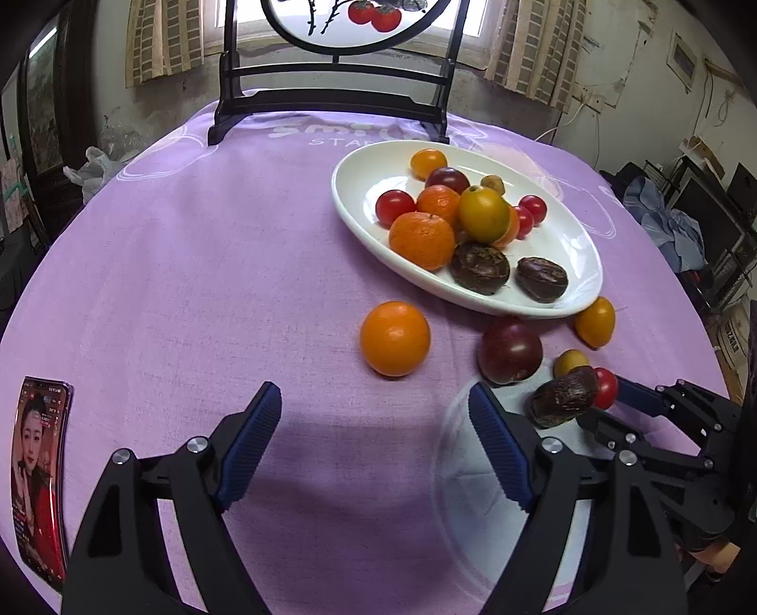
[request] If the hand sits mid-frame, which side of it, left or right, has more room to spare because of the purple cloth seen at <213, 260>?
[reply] Right
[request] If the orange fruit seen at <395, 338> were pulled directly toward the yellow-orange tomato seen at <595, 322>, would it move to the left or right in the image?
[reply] Right
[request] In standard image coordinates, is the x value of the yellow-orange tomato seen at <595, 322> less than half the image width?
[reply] No
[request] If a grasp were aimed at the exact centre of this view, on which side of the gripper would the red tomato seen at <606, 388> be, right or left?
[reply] Right
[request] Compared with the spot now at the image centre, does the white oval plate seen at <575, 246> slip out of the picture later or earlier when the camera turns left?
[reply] Earlier
